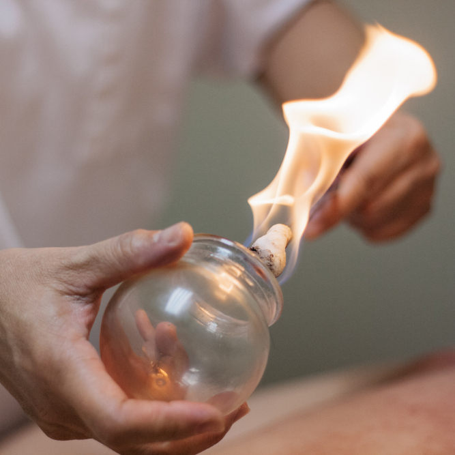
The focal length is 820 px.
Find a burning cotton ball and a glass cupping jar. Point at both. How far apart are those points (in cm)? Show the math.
Burning cotton ball: at (273, 247), depth ≈ 39.0 cm
Glass cupping jar: at (194, 327), depth ≈ 35.4 cm
Offset in the image plane ≈ 4.9 cm
Depth offset = 39.0 − 35.4 = 3.6 cm
Straight-line distance = √(offset in the image plane² + depth offset²) = √(4.9² + 3.6²) = 6.1 cm
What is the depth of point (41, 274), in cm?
38.3
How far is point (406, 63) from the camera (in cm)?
55.1
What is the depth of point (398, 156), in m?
0.56
